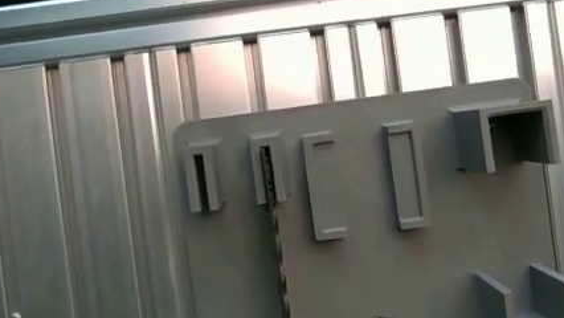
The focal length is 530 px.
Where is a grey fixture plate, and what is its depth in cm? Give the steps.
Pixel: (405, 237)
Edge pixels: (194, 289), (552, 243)
Apparent span = sqrt((552 - 194)**2 + (289 - 243)**2) = 361 px
True span ~ 20.8 cm
Depth = focal length * true span / apparent span = 530 * 20.8 / 361 = 30.5 cm
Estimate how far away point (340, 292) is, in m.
0.300
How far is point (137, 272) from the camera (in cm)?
30.6
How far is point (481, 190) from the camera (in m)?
0.301
